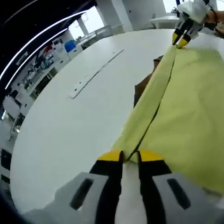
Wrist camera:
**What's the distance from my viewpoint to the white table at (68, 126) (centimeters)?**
22.6

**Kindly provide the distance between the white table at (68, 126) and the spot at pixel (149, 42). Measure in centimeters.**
44.3

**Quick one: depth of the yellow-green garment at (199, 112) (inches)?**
4.1

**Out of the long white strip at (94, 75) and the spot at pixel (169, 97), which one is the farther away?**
long white strip at (94, 75)

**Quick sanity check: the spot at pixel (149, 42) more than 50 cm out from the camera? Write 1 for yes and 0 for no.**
0

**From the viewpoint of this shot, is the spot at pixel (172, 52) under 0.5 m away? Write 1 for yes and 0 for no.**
1

